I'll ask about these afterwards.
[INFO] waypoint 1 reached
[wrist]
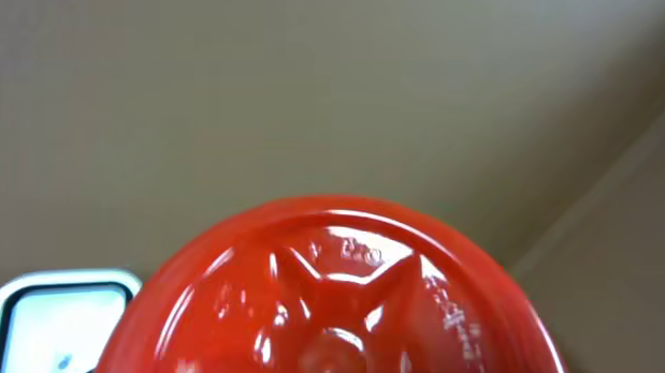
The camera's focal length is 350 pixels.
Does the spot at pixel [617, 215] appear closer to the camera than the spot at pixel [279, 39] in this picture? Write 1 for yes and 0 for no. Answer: 0
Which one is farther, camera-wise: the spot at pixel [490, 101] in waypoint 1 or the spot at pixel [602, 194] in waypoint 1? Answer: the spot at pixel [602, 194] in waypoint 1
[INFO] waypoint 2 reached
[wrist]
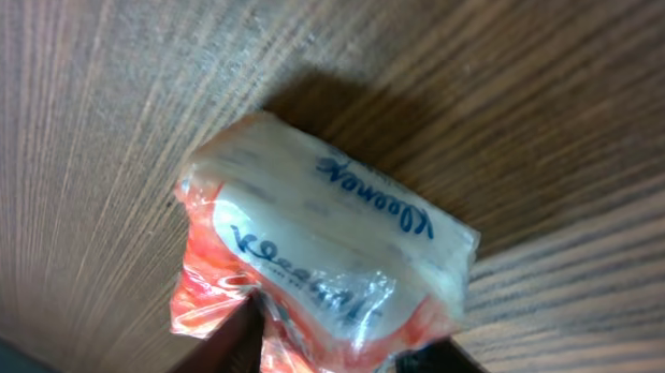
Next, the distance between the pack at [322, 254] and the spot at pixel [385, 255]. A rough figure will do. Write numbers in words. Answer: one centimetre
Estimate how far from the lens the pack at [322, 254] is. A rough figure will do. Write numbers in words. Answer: six centimetres
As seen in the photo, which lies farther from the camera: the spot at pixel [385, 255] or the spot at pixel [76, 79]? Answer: the spot at pixel [76, 79]
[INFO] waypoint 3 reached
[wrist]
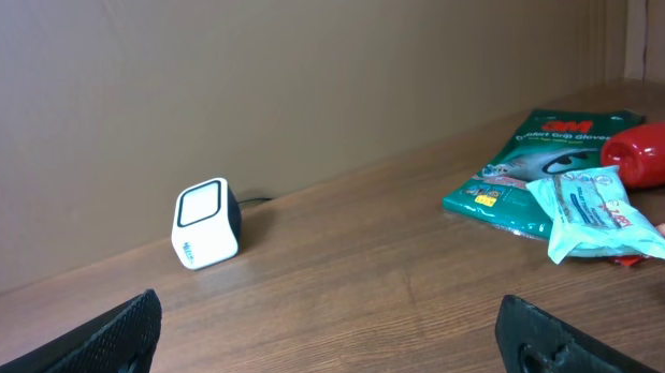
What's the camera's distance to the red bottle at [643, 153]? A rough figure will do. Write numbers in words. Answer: thirty-three centimetres
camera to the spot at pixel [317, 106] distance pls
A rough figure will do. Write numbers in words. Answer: fifty-eight centimetres
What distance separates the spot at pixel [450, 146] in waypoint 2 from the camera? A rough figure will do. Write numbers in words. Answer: seven centimetres
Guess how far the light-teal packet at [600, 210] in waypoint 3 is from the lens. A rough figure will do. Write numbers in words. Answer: thirty-one centimetres
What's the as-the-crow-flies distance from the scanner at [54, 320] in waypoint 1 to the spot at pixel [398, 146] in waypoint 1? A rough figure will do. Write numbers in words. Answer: thirty-two centimetres
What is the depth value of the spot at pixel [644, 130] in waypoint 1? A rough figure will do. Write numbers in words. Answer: fifty-six centimetres
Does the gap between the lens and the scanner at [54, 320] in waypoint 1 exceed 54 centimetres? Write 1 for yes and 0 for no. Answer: 0
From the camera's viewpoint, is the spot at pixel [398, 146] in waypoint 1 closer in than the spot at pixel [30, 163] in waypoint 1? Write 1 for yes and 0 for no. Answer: 0
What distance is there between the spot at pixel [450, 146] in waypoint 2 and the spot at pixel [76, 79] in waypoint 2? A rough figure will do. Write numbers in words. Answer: nine centimetres
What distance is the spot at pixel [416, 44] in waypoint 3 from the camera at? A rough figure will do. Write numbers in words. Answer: fifty-five centimetres
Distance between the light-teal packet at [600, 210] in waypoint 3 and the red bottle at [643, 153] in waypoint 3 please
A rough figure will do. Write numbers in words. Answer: eight centimetres
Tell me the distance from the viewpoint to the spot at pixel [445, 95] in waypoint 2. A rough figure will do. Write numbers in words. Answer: six centimetres
